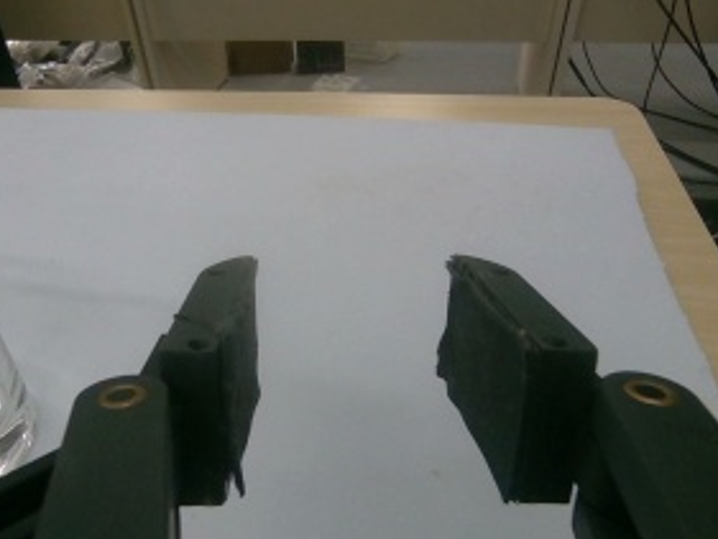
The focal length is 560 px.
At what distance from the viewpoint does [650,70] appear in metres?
2.121

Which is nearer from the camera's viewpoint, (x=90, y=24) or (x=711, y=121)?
(x=90, y=24)

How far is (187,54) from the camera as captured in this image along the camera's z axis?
6.191ft

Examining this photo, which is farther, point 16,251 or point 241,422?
point 16,251

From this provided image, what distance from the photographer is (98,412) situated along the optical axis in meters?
0.063

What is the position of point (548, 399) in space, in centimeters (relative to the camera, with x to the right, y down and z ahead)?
(2.4, 1.7, 7.3)

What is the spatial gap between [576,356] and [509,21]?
162.0 centimetres

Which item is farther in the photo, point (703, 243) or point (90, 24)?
point (90, 24)

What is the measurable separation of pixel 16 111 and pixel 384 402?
1.271ft

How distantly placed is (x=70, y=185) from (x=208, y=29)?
4.829ft

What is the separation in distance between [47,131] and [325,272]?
26.2 cm

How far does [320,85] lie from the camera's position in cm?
214.4

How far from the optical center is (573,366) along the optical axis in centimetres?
7.2

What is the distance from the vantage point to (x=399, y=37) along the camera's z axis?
5.110ft

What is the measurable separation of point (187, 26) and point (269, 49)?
0.683 m

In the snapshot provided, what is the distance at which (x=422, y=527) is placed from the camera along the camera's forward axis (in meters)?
0.167

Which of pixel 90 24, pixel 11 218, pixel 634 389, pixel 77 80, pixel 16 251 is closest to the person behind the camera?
pixel 634 389

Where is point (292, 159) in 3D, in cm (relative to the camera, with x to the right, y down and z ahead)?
(-4.1, -6.7, 33.7)

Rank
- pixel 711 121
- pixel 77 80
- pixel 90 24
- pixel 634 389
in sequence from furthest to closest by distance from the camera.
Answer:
pixel 77 80 > pixel 711 121 > pixel 90 24 > pixel 634 389

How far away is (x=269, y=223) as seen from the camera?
0.939ft

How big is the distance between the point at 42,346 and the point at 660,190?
0.340 meters

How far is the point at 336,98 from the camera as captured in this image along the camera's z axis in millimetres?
460

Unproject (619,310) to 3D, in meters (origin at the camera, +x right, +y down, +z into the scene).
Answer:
(0.106, 0.017, 0.238)
